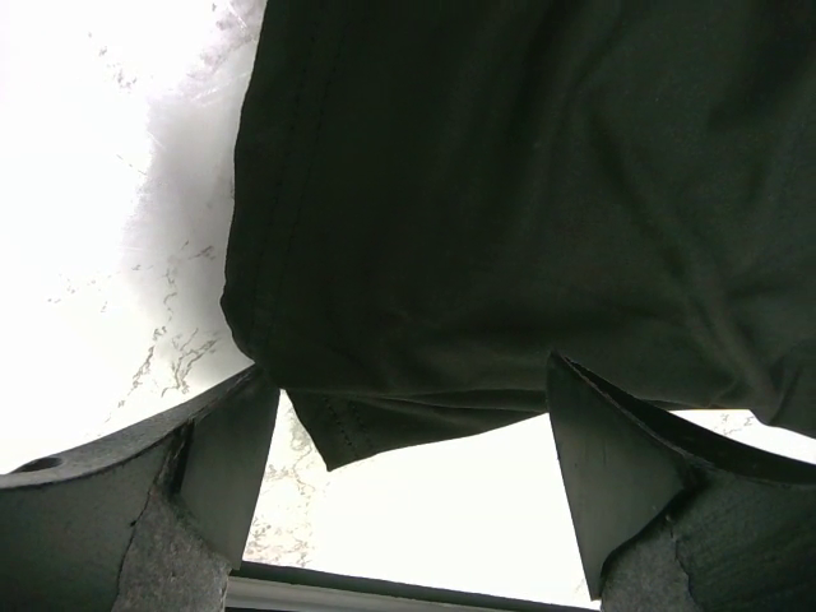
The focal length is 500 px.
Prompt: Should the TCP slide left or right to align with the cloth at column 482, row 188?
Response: right

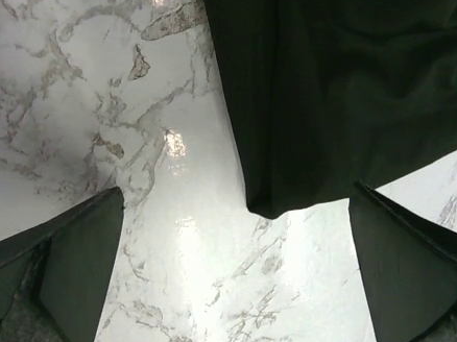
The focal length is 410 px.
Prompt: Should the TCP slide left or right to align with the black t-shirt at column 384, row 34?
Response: right

